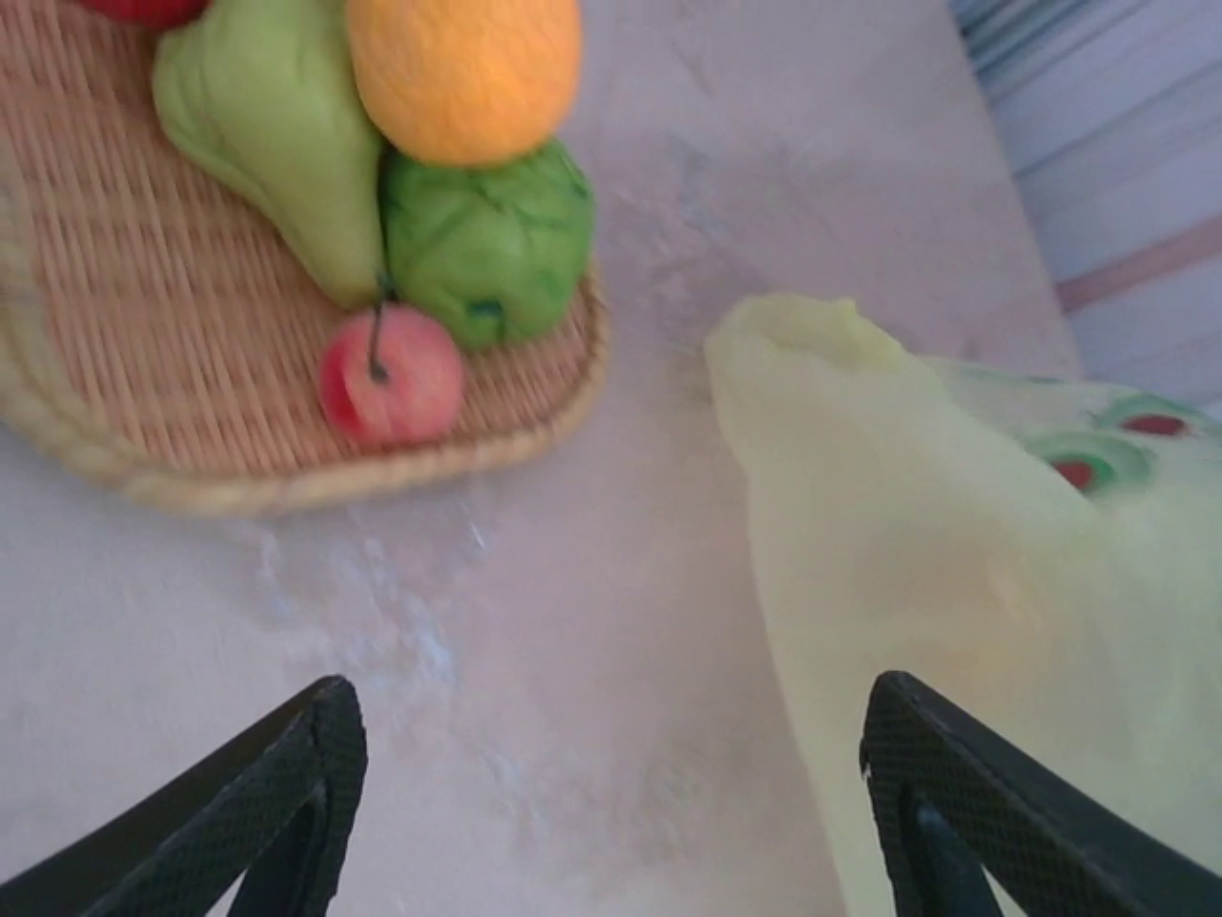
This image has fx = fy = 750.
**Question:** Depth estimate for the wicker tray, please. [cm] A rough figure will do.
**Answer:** 21

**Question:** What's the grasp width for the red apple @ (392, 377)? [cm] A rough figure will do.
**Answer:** 4

